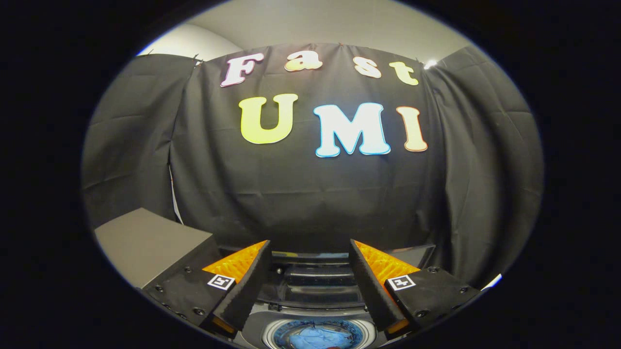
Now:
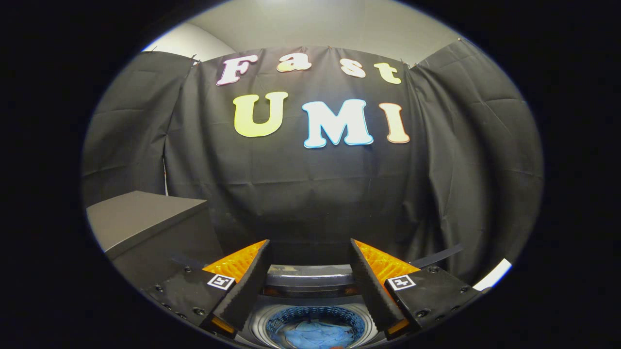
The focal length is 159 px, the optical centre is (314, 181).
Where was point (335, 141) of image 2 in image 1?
[350, 150]
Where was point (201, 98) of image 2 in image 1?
[205, 101]
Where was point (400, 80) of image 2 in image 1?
[417, 81]
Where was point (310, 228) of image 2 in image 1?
[320, 239]
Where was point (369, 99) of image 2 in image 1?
[386, 102]
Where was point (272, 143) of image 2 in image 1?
[282, 150]
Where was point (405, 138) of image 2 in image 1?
[423, 146]
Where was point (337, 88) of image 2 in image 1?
[351, 90]
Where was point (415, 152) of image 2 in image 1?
[432, 162]
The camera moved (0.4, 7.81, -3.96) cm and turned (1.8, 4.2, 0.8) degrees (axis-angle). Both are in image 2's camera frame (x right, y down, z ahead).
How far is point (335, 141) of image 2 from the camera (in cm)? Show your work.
Match in image 1: (350, 150)
Lens distortion: too large to triangulate
Depth ≈ 71.9 cm
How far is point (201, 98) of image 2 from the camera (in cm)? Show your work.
Match in image 1: (205, 101)
Lens distortion: too large to triangulate
Depth ≈ 67.7 cm
